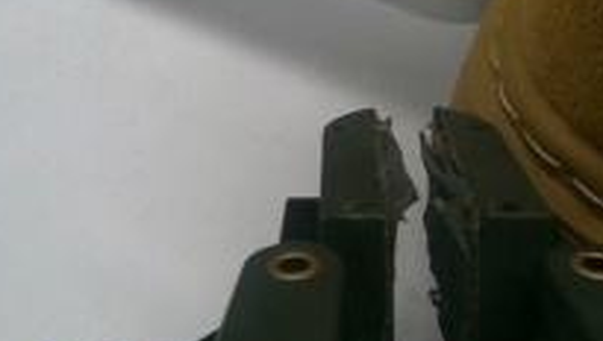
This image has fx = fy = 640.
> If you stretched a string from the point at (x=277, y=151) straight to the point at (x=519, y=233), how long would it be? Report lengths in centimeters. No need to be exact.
About 9 centimeters.
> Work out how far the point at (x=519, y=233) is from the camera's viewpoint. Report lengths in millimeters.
Roughly 73 millimeters.
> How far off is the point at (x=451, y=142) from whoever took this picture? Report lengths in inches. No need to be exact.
Roughly 3 inches from the viewpoint.
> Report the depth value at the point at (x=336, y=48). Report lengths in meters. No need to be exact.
It's 0.17 meters away.
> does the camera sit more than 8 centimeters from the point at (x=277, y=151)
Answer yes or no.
yes
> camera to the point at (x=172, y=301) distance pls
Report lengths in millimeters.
About 137 millimeters from the camera.
